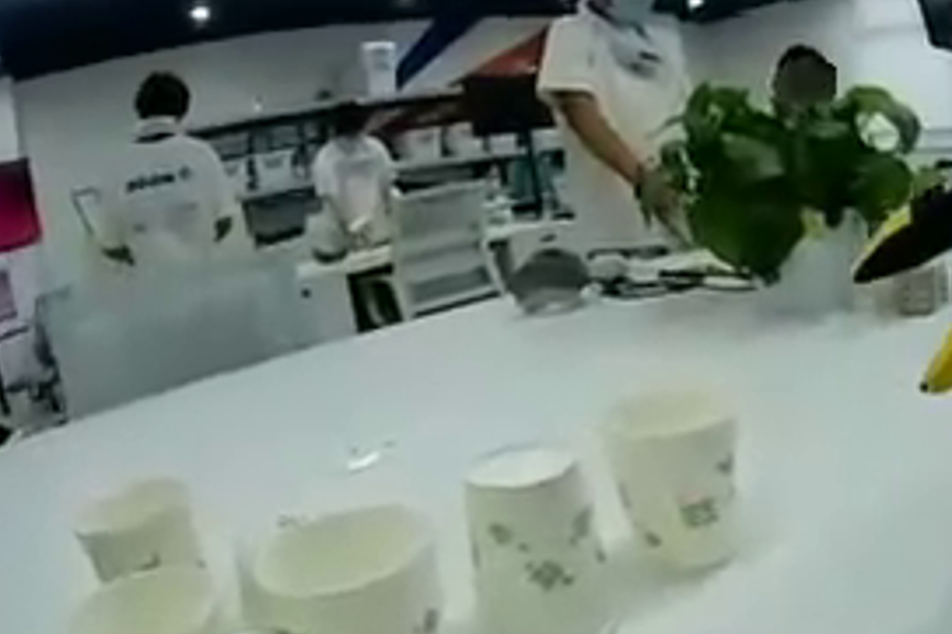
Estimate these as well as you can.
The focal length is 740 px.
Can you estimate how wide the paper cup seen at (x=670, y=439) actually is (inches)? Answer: 2.3
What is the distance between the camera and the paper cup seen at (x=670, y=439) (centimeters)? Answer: 35.1
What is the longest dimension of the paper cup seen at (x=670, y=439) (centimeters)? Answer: 9.4
